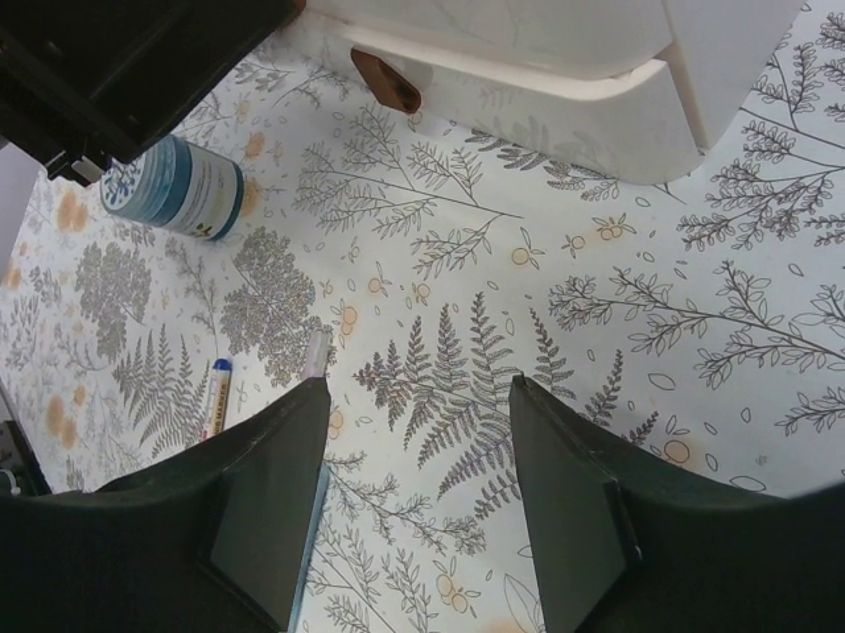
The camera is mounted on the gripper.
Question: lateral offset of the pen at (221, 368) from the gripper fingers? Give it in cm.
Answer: 13.6 cm left

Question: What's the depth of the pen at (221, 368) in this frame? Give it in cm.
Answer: 35.1 cm

